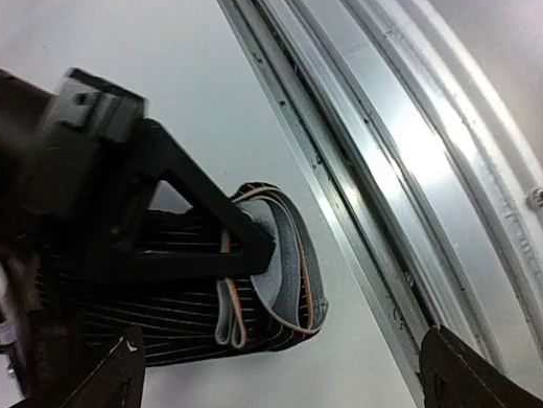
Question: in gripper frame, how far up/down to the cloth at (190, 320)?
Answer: Down by 4.5cm.

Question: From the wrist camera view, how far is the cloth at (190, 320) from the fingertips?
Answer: 7.9cm.

